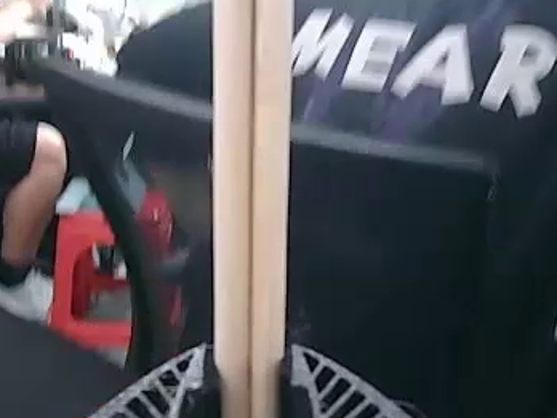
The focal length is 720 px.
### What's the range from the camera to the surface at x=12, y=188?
About 146.1 cm from the camera.

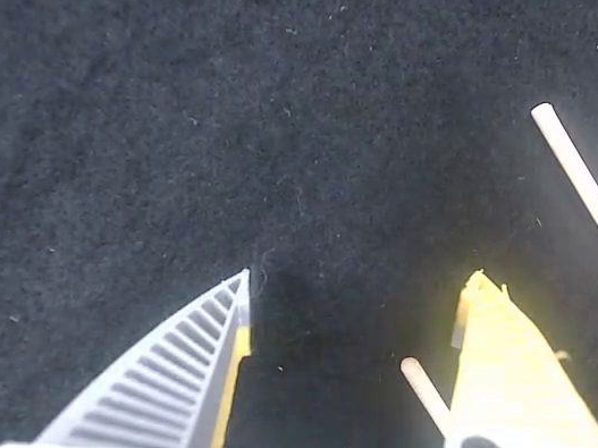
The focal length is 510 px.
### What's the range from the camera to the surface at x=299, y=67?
About 14.8 cm from the camera.

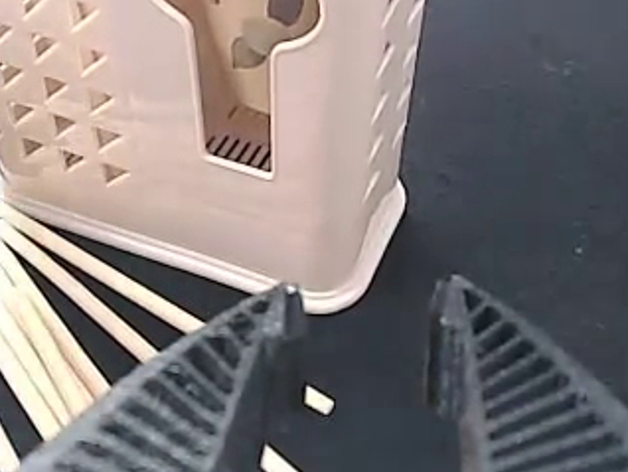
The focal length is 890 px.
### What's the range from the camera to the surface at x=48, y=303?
About 29.8 cm from the camera.

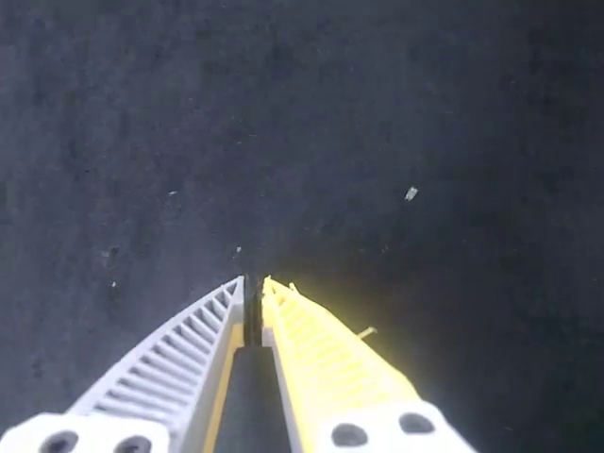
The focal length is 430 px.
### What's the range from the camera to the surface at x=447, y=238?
About 13.4 cm from the camera.

